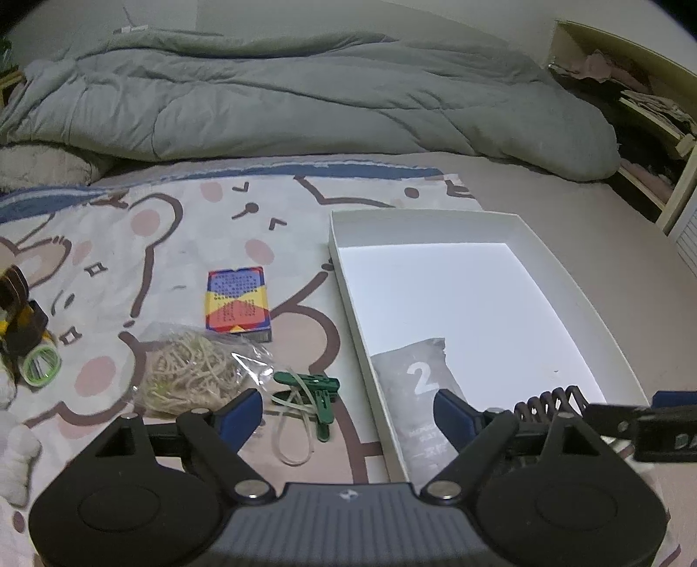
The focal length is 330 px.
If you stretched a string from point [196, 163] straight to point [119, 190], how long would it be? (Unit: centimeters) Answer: approx. 18.5 centimeters
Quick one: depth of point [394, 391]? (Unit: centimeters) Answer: approx. 24.9 centimeters
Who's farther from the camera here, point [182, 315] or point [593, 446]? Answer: point [182, 315]
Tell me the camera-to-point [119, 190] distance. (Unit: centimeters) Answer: approx. 38.3 centimeters
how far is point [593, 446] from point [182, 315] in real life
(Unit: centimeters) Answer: approx. 32.4 centimeters
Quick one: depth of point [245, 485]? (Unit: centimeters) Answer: approx. 6.2 centimeters
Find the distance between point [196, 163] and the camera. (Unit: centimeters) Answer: approx. 52.6 centimeters
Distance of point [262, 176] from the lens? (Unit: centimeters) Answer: approx. 42.3 centimeters
